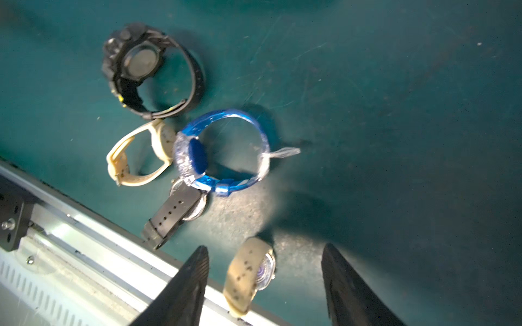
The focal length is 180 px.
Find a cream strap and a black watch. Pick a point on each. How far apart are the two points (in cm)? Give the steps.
Cream strap: at (162, 132), depth ≈ 17.0 cm
Black watch: at (134, 46), depth ≈ 15.5 cm
Difference in the image plane ≈ 6.8 cm
Depth difference = 17.0 − 15.5 = 1.5 cm
Straight-line distance = √(difference in the image plane² + depth difference²) = √(6.8² + 1.5²) = 7.0 cm
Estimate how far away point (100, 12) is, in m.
0.215
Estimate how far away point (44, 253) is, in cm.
22.5
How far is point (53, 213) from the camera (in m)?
0.224
